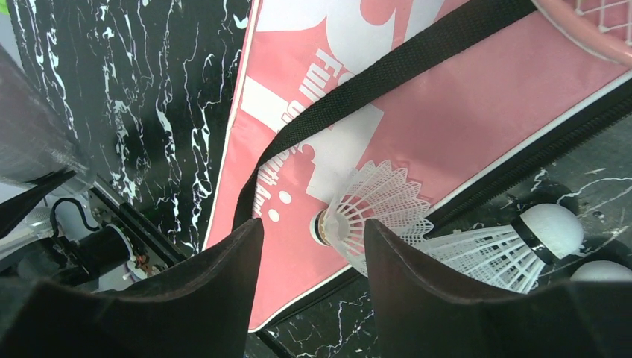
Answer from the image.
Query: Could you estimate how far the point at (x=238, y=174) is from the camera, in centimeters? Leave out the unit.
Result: 26.5
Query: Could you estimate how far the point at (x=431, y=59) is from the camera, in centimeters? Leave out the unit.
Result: 15.9
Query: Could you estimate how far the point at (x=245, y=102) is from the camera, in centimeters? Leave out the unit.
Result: 23.6
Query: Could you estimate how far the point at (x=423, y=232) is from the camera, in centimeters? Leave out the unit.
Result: 20.0
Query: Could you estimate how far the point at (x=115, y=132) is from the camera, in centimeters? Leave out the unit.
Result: 39.5
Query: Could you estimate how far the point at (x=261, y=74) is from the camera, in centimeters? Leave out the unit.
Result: 21.7
